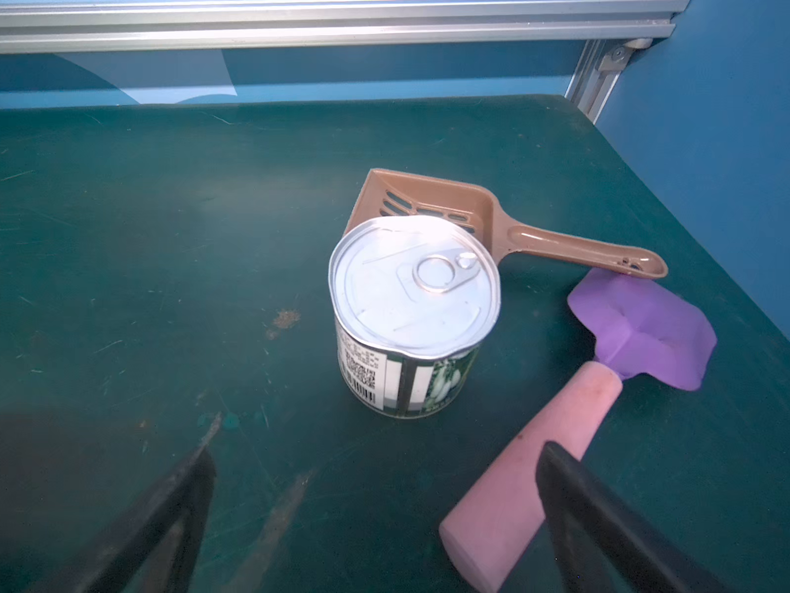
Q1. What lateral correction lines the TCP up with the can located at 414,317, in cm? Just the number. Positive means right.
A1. 2.1

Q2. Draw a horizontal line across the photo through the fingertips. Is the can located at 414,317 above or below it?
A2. above

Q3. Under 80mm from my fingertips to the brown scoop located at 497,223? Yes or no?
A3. no

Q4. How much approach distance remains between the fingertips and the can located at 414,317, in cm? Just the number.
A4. 5.9

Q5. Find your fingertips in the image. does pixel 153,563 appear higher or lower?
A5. lower

